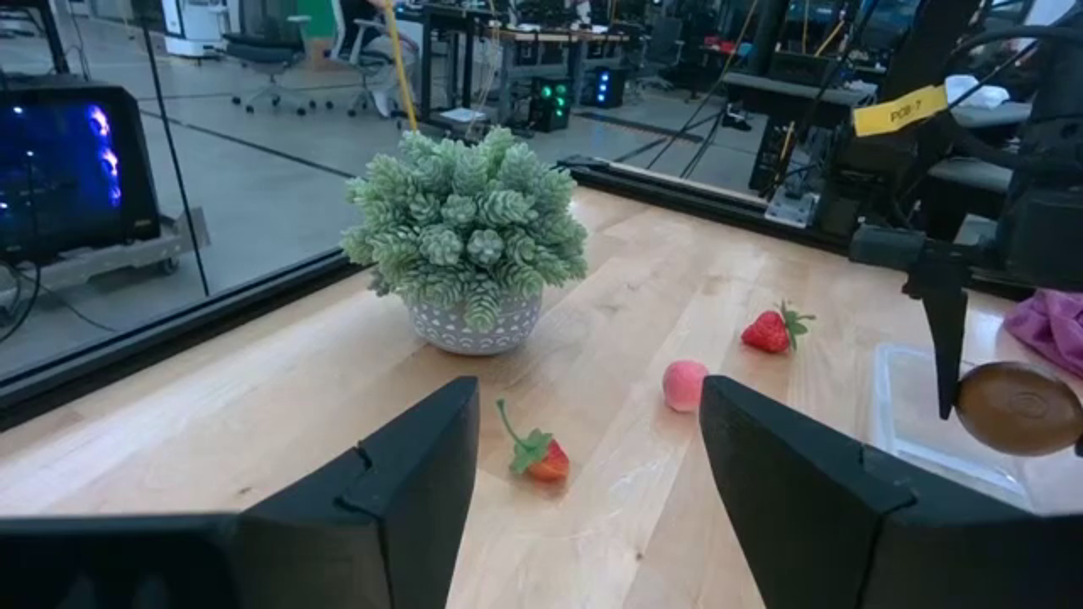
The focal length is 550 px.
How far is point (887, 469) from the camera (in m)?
0.066
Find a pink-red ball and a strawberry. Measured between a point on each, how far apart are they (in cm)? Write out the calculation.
Pink-red ball: at (686, 373), depth ≈ 34.4 cm
Strawberry: at (538, 462), depth ≈ 27.8 cm
Difference in the image plane ≈ 9.9 cm
Depth difference = 34.4 - 27.8 = 6.6 cm
Straight-line distance = √(difference in the image plane² + depth difference²) = √(9.9² + 6.6²) = 11.9 cm
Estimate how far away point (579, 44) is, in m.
4.044
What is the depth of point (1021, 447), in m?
0.268
